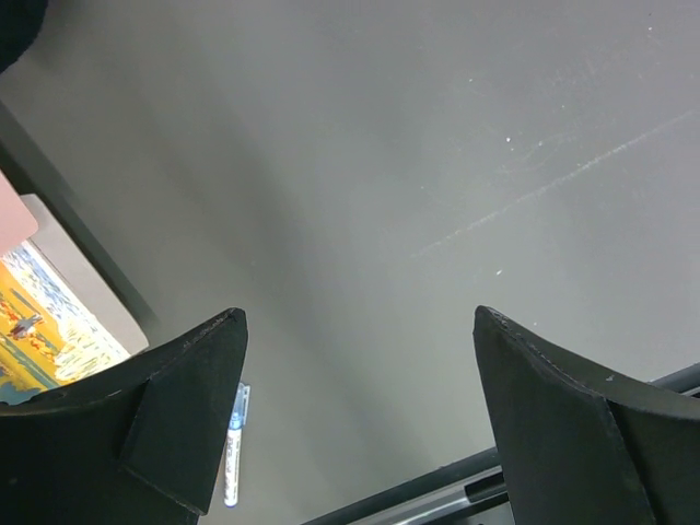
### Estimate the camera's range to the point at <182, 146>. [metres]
0.294 metres

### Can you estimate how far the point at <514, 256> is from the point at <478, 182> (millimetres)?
61 millimetres

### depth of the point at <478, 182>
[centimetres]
29.1 centimetres

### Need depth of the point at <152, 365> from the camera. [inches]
3.7 inches

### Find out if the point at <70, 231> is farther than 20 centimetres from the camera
yes

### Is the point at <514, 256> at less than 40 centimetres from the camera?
yes

